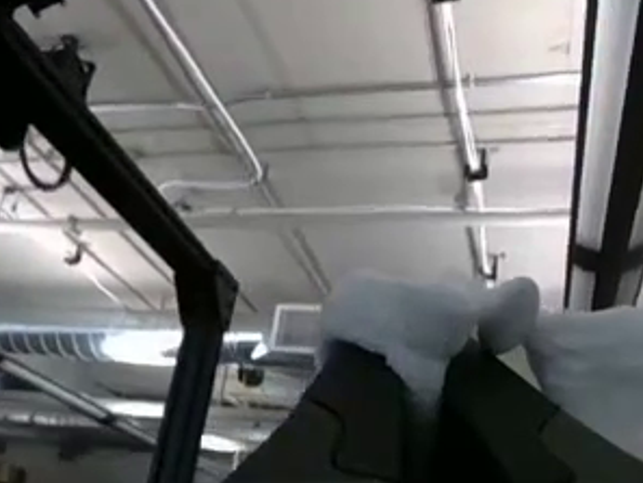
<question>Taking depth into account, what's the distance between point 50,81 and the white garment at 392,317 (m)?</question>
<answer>0.42 meters</answer>
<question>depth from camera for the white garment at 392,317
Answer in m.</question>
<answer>0.09 meters</answer>
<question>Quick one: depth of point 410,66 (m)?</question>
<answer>2.37 meters</answer>
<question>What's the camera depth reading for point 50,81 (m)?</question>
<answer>0.45 meters</answer>
